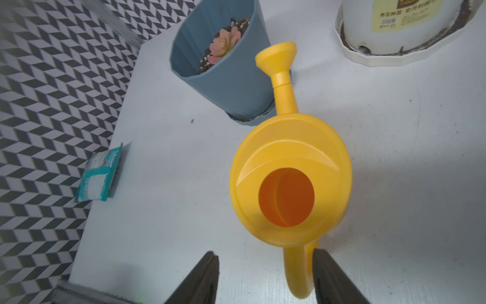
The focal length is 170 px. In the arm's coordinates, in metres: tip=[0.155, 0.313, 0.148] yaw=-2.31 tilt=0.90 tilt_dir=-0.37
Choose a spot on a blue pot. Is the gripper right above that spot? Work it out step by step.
Blue pot: pixel (233, 84)
Going straight down, the gripper lands at: (266, 250)
Error right in the image ≈ -0.050 m
Error up in the image ≈ 0.167 m
Image right, in the arm's axes = (cos(yaw), sin(yaw)) = (cos(-2.31), sin(-2.31)) = (-0.674, -0.739)
Image up, in the arm's axes = (-sin(yaw), cos(yaw)) = (0.739, -0.674)
Move = error right × image right + error up × image up = -0.050 × (-0.674, -0.739) + 0.167 × (0.739, -0.674) = (0.157, -0.076) m
Goal = tip + move = (0.155, 0.313) + (0.157, -0.076) = (0.312, 0.237) m
Distance to move = √(0.157² + (-0.076)²) = 0.174 m
Lined up (within 0.02 m)? 0.174 ≥ 0.02, so no
